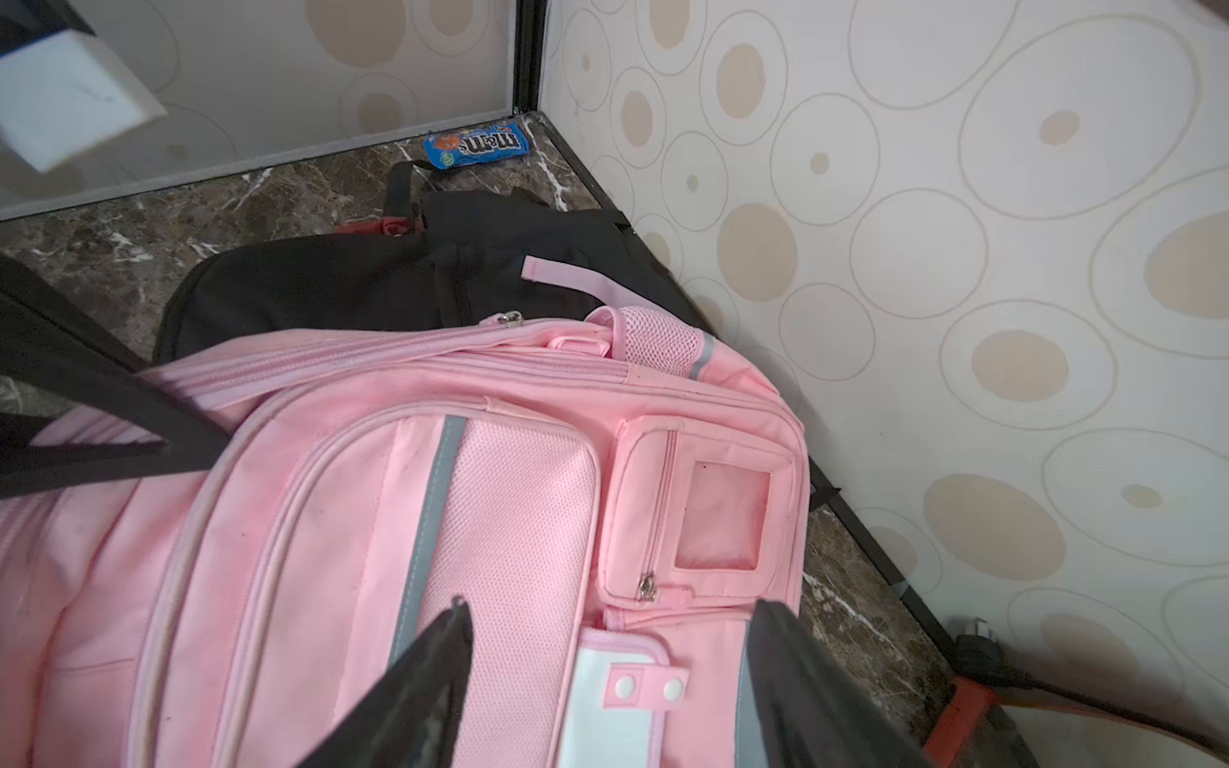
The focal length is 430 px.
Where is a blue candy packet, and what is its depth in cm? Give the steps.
Location: (484, 145)
Edge pixels: (427, 154), (524, 137)
Span in pixels = √((524 - 427)² + (154 - 137)²) = 98 px
Actual span ≈ 13.0 cm
Depth = focal length × actual span / span in pixels = 430 × 13.0 / 98 = 57.0 cm
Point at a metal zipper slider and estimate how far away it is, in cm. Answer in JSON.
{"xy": [646, 596], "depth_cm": 25.7}
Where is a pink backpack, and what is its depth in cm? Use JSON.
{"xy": [565, 470], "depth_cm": 22.9}
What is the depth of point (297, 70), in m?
0.493
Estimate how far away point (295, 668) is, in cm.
18.0
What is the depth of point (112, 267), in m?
0.397
